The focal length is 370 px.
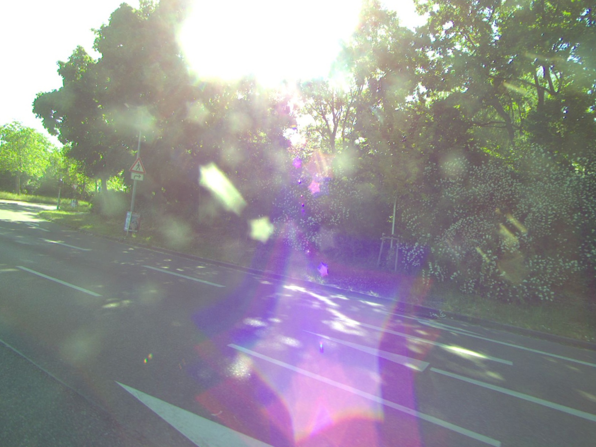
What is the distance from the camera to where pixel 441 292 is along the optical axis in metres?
11.1

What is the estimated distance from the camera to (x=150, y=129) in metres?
17.5

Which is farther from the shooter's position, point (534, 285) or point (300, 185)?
point (300, 185)

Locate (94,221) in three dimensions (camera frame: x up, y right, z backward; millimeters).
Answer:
(128, -13076, -23852)

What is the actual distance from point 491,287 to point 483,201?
388 cm

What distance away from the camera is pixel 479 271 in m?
11.8

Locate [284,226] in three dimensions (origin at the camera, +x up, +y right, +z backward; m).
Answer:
(-0.13, -0.59, -15.74)

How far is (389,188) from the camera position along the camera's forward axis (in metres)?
12.6

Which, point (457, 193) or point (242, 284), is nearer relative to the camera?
point (242, 284)

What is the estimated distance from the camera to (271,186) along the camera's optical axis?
1811 centimetres

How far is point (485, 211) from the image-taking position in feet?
44.6

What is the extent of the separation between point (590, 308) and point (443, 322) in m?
5.26

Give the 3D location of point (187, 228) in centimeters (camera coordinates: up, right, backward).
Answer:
(-23, -555, -1863)

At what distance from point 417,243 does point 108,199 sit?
73.9 feet

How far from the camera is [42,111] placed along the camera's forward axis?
22.1m

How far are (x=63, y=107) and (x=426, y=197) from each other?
20115 millimetres

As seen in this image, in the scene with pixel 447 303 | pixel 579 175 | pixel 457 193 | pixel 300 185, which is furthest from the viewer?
pixel 300 185

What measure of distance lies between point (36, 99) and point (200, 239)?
14.2 metres

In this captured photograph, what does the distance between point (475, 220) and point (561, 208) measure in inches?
103

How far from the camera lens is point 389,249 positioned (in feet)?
49.1

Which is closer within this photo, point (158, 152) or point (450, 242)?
point (450, 242)

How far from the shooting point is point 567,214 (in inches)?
452

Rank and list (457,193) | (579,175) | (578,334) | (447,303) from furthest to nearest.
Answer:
(457,193)
(579,175)
(447,303)
(578,334)
